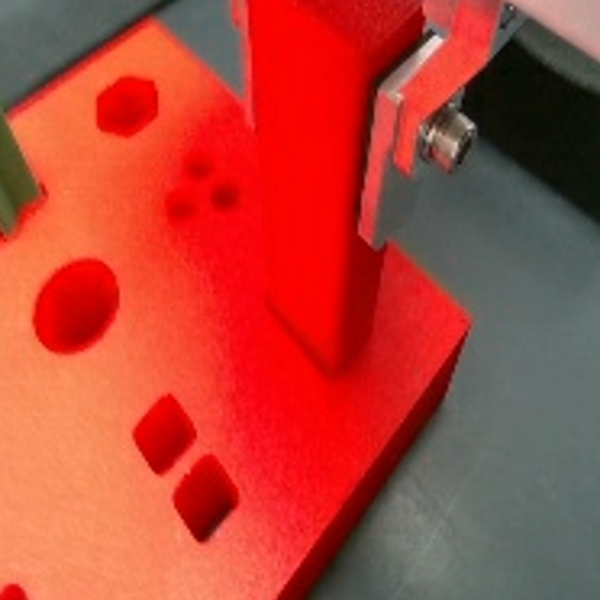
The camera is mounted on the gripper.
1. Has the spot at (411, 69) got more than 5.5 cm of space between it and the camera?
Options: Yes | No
Yes
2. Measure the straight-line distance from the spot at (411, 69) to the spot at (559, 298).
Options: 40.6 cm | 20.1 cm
20.1 cm
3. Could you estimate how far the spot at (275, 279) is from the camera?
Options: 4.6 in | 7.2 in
7.2 in
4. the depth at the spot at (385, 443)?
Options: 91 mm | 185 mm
185 mm
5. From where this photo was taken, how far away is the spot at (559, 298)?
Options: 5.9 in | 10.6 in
10.6 in
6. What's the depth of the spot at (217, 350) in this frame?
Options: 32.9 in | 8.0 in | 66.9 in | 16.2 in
8.0 in
